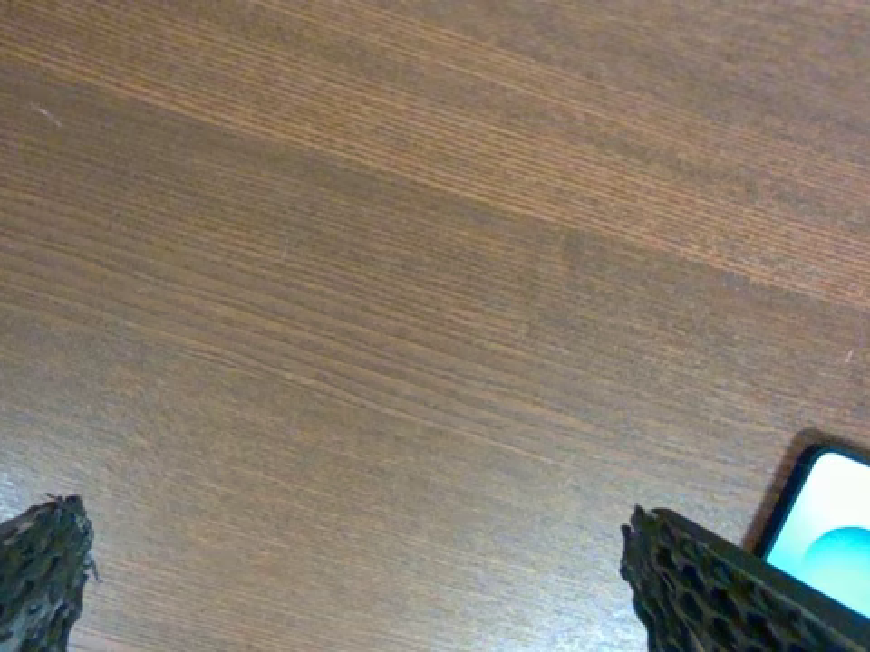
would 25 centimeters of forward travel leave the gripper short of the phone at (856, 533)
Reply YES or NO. NO.
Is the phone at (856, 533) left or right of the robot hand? right
